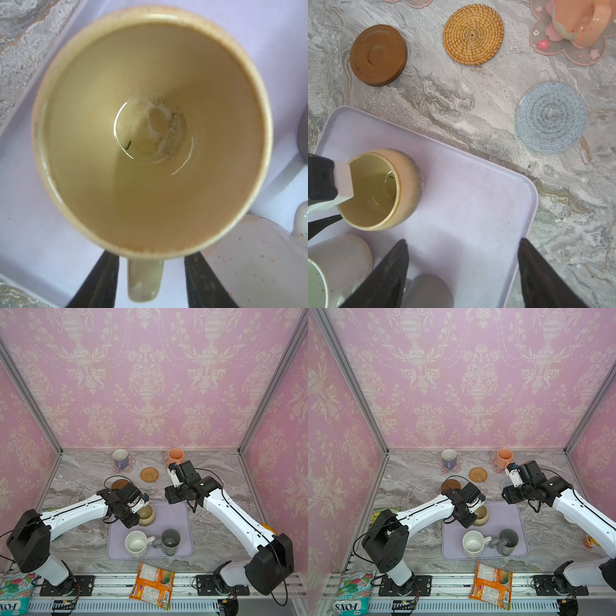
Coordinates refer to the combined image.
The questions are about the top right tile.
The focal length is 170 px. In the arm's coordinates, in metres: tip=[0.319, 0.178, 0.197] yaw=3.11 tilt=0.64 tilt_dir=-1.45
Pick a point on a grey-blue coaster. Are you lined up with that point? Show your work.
Grey-blue coaster: pixel (551, 117)
Spot straight below the gripper: (473, 205)
Gap right in the picture ≈ 0.122 m
Gap up in the picture ≈ 0.130 m
Picture right, in the arm's axes = (cos(yaw), sin(yaw)) = (cos(3.11), sin(3.11)) = (-1.000, 0.032)
Picture up, in the arm's axes = (-sin(yaw), cos(yaw)) = (-0.032, -1.000)
Move = gap right * picture right + gap up * picture up = 0.122 * (-1.000, 0.032) + 0.130 * (-0.032, -1.000) = (-0.126, -0.126) m
New position = tip + move = (0.319, 0.178) + (-0.126, -0.126) = (0.193, 0.052) m
Distance to move = sqrt((-0.126)^2 + (-0.126)^2) = 0.178 m
Lined up (within 0.02 m)? 0.178 >= 0.02, so no
